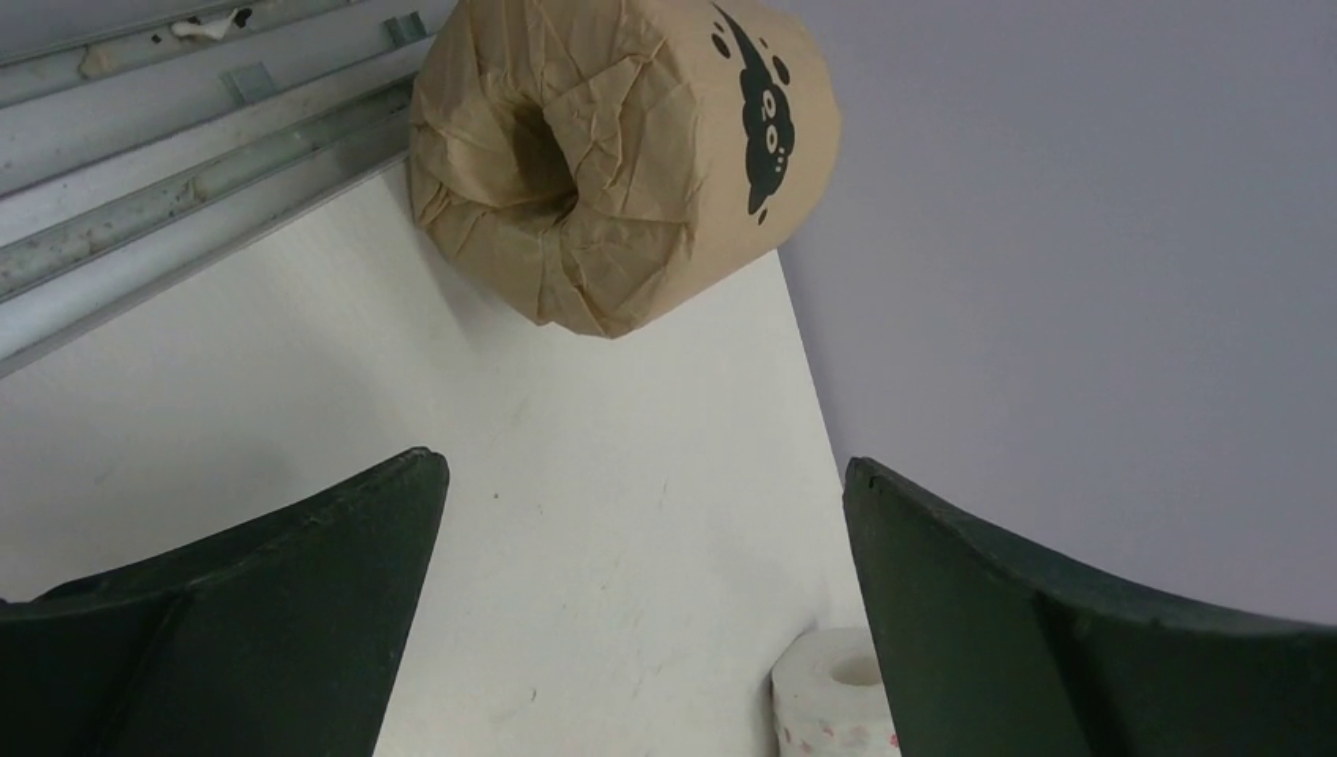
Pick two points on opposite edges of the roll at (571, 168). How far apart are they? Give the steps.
Physical size: about 14.6 cm
Opposite edges: (409, 168), (831, 168)
Apparent size = 831 - 409 = 422 px
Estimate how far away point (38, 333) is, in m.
0.154
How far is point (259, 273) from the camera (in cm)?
18.5
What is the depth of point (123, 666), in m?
0.062
